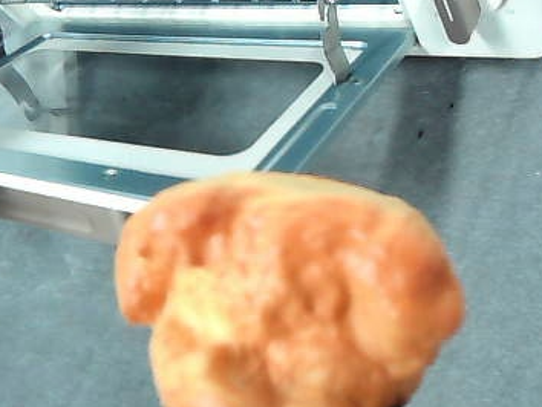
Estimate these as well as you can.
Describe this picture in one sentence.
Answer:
A lumpy golden-brown item that looks like bread is close to the camera, with the open glass door of a small oven behind it on a grey surface.
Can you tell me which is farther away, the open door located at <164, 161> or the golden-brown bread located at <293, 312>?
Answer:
the open door
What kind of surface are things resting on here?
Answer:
A dark grey, flat surface
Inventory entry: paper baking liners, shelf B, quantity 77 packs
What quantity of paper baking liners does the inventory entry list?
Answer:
The entry lists 77 packs of paper baking liners.
